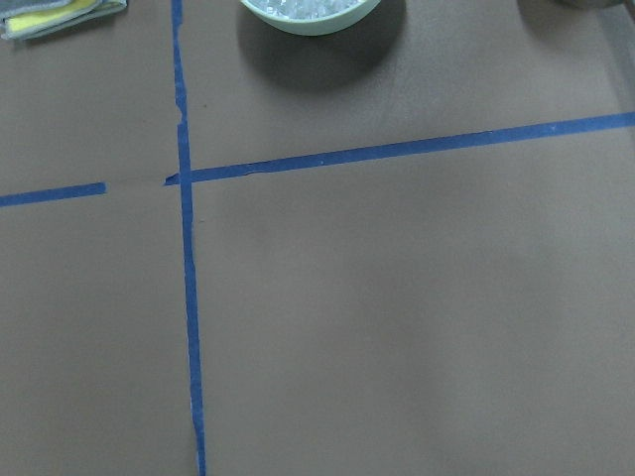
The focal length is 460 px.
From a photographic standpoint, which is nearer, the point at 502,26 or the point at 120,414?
the point at 502,26

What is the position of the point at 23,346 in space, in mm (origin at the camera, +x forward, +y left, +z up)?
(389, 251, -94)

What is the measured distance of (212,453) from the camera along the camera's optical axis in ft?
1.16

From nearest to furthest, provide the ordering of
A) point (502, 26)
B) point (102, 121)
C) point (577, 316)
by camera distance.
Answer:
point (577, 316) → point (502, 26) → point (102, 121)

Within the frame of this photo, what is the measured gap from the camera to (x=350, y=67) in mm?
360

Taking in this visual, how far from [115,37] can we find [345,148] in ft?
0.75

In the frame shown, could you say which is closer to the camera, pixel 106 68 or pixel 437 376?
pixel 437 376

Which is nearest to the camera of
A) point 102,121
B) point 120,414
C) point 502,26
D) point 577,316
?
point 577,316

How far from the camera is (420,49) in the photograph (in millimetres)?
352

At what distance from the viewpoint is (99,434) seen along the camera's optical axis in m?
0.37

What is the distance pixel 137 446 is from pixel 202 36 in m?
0.34

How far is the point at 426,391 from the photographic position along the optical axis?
332 millimetres

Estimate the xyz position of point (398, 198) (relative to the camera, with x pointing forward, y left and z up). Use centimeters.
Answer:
(34.6, -6.0, 2.8)

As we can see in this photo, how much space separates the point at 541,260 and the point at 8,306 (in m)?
0.43

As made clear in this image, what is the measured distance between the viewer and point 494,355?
32.6 centimetres

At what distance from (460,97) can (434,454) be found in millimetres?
262

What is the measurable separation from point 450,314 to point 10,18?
449 mm

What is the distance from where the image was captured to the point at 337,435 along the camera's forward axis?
0.34 meters

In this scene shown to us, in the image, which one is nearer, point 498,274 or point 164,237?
point 498,274

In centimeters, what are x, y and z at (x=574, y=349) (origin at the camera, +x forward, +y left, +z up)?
(31.7, -17.8, -7.8)

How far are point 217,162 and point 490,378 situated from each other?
0.26 m

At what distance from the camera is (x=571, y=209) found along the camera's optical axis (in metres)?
0.33

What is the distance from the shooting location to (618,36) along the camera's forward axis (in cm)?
32.9
